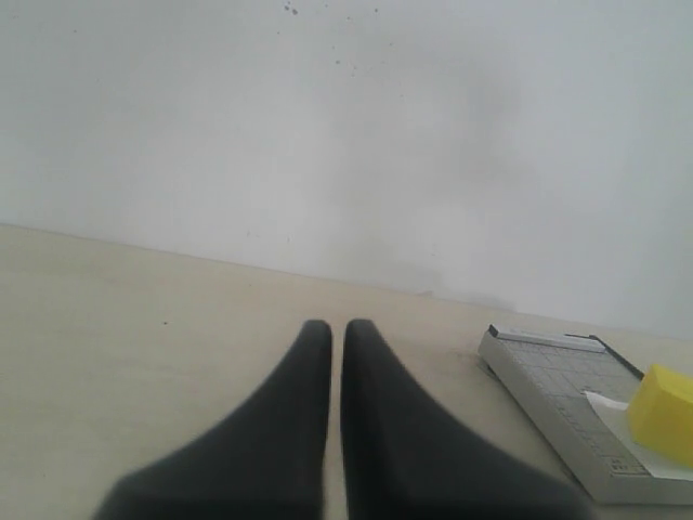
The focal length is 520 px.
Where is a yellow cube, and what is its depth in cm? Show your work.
Pixel: (661, 408)
Opposite edges: (659, 365), (659, 453)
Apparent size = 453 - 365 = 88 px
Real size ≈ 8.3 cm
Depth = focal length * real size / apparent size = 520 * 8.3 / 88 = 49.0 cm
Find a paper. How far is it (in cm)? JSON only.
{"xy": [610, 411], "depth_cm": 54.2}
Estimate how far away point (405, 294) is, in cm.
76.3
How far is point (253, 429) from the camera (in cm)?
7.0
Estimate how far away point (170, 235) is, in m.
0.66
